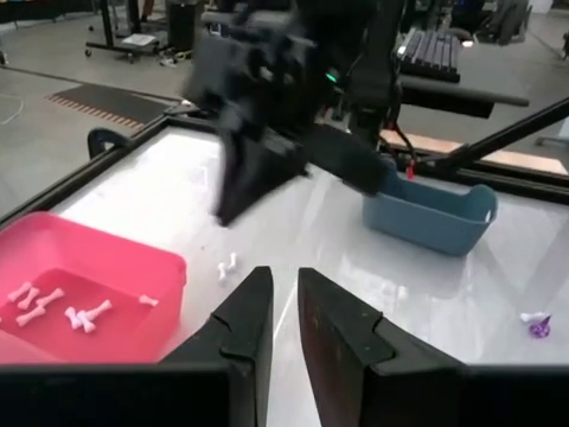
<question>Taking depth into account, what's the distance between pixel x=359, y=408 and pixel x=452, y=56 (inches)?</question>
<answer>44.0in</answer>
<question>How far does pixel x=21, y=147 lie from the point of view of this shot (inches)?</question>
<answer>90.7in</answer>
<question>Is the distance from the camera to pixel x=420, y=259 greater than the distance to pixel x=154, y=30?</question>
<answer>no</answer>
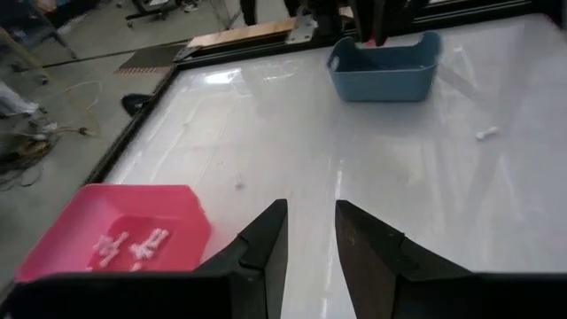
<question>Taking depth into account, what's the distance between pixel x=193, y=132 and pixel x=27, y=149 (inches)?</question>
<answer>110.2in</answer>
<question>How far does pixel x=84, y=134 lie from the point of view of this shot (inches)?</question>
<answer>93.6in</answer>
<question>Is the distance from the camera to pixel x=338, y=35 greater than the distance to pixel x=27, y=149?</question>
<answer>no</answer>
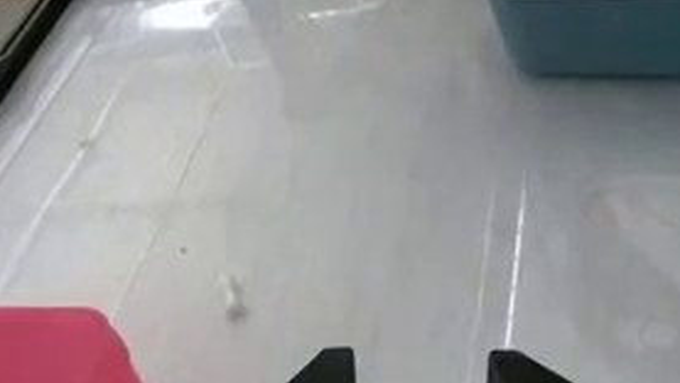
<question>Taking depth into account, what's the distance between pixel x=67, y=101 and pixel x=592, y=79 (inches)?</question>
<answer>14.5in</answer>
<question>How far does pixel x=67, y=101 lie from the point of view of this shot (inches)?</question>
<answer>23.1in</answer>
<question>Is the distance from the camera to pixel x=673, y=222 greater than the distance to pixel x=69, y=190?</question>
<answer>no</answer>
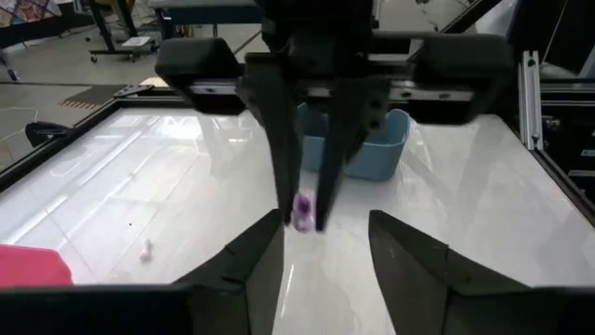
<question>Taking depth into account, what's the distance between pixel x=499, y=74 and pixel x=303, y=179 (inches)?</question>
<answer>10.9in</answer>
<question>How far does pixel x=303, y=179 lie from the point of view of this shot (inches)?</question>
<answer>15.6in</answer>
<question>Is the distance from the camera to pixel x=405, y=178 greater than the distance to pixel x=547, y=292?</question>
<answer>yes</answer>
